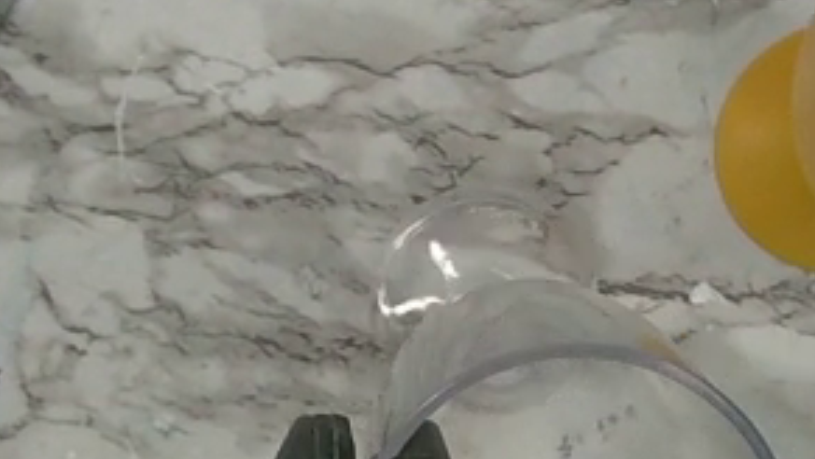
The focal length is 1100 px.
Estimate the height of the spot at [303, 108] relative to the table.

0.0 centimeters

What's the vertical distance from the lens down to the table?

34.7 centimeters

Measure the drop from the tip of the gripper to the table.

20.1 centimeters

